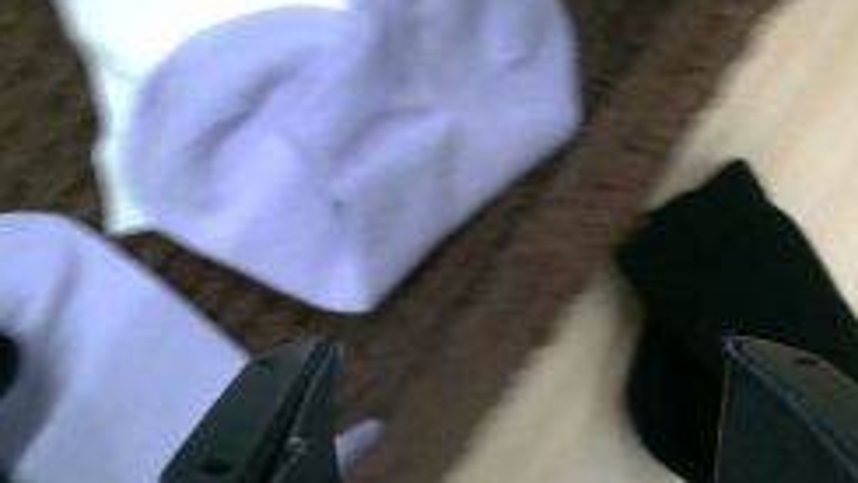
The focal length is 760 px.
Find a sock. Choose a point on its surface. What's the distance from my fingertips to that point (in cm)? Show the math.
Where the fingertips would meet: at (524, 390), depth ≈ 11.2 cm
Sock: at (719, 267), depth ≈ 24.7 cm
Ahead = object depth - fingertip depth = 24.7 - 11.2 = 13.5 cm
Right of the fingertips ≈ 7.7 cm
Down from the fingertips ≈ -3.2 cm
Total distance = √(ahead² + right² + down²) = √(13.5² + 7.7² + (-3.2)²) = 15.9 cm
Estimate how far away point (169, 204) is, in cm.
21.2
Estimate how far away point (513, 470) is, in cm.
25.7
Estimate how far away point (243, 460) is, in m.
0.07
